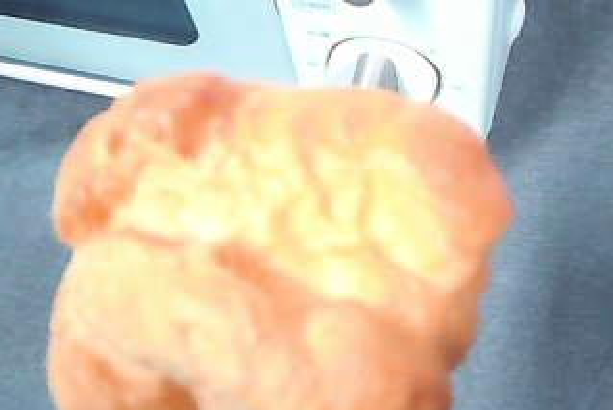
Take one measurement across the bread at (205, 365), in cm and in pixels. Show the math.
Real size ≈ 4.1 cm
Opposite edges: (49, 352), (447, 386)
Size in pixels = √((447 - 49)² + (386 - 352)²) = 399 px
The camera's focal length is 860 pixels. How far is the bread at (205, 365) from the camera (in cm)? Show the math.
Depth = focal length × real size / size in pixels = 860 × 4.1 / 399 = 8.8 cm
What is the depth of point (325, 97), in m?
0.096
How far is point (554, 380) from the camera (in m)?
0.302
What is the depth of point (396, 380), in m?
0.081
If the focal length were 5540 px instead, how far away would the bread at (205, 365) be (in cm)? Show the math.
Depth = focal length × real size / size in pixels = 5540 × 4.1 / 399 = 56.9 cm
